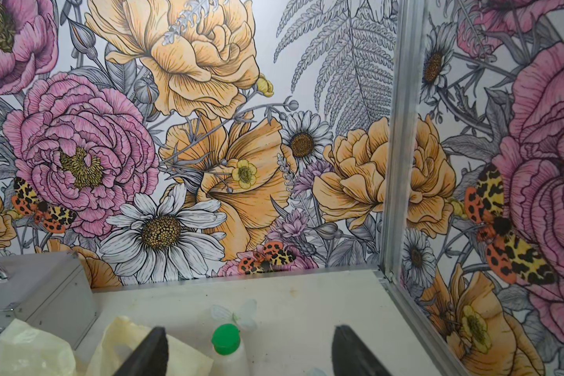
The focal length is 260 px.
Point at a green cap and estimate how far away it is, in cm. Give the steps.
Position in the image: (224, 340)
Endpoints: (213, 345), (239, 333)
Size in pixels = √((239 - 213)² + (345 - 333)²) = 29 px
Actual size ≈ 4.0 cm
Distance from the camera = focal length · actual size / size in pixels = 260 · 4.0 / 29 = 35.9 cm
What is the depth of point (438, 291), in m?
0.517
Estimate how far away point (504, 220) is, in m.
0.363
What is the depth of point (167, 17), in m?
0.520
